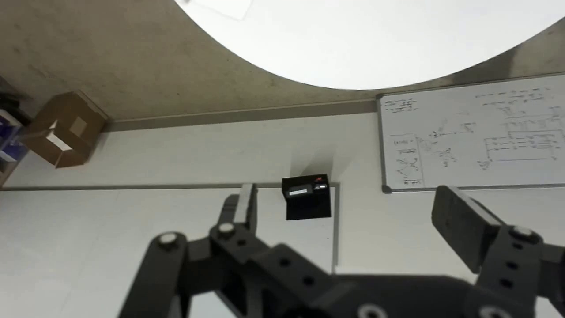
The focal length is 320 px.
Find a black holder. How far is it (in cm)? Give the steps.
Location: (306, 198)
Edge pixels: (285, 199), (330, 195)
Span in pixels = √((330 − 285)² + (199 − 195)²) = 45 px
Actual span ≈ 20.3 cm
Depth = focal length × actual span ÷ span in pixels = 320 × 20.3 ÷ 45 = 144.4 cm
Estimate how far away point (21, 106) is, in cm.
234.8
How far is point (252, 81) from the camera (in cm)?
181.4
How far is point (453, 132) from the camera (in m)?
1.510
